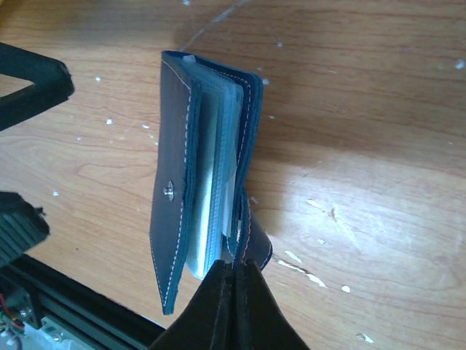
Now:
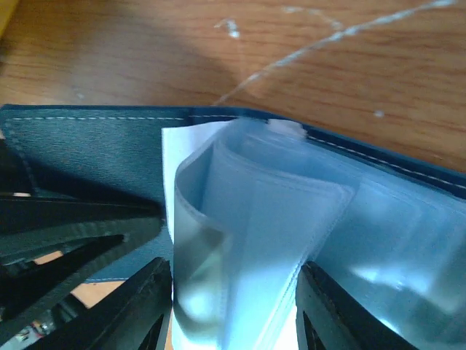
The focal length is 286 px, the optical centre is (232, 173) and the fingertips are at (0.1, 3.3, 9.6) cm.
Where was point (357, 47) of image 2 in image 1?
[262, 2]
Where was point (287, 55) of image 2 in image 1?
[221, 13]
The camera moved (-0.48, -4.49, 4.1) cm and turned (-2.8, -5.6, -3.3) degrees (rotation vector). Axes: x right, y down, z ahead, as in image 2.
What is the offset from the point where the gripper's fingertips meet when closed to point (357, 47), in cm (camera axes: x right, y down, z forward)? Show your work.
In image 1: (262, 2)
Lens distortion: small
With the camera's turn undone = (262, 2) rotated by (2.8, 5.6, 3.3) degrees = (303, -18)
Parallax in y = -18 - 47 = -65 px
Pixels from centre = -18 - 173 = -191 px
Depth = (focal length × move down - pixels from centre × move ahead) / parallax = (286 × (-4.49) - (-191) × 4.1) / (-65) = (-1284.14 - (-783.1)) / (-65) = -501.04 / (-65) = 7.7 cm
Right of the camera = (x - centre x) × depth / focal length = (357 - 232) × 7.7 / 286 = 3.4 cm
Down from the camera = (y - centre y) × depth / focal length = (47 - 173) × 7.7 / 286 = -3.4 cm
From the fingertips = (right, down, depth) - fingertips = (3.4, -3.4, 7.7) - (0.1, 3.3, 9.6) = (3.3, -6.7, -1.9) cm
If I closed now, would that point be between the fingertips? no
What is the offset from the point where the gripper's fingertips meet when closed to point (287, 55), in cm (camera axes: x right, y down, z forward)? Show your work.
In image 1: (221, 13)
Lens distortion: small
With the camera's turn undone = (221, 13) rotated by (2.8, 5.6, 3.3) degrees = (259, -6)
Parallax in y = -6 - 55 = -61 px
Pixels from centre = -6 - 173 = -179 px
Depth = (focal length × move down - pixels from centre × move ahead) / parallax = (286 × (-4.49) - (-179) × 4.1) / (-61) = (-1284.14 - (-733.9)) / (-61) = -550.24 / (-61) = 9.0 cm
Right of the camera = (x - centre x) × depth / focal length = (287 - 232) × 9.0 / 286 = 1.7 cm
Down from the camera = (y - centre y) × depth / focal length = (55 - 173) × 9.0 / 286 = -3.7 cm
From the fingertips = (right, down, depth) - fingertips = (1.7, -3.7, 9.0) - (0.1, 3.3, 9.6) = (1.6, -7.0, -0.6) cm
If I closed now, would that point be between the fingertips? no
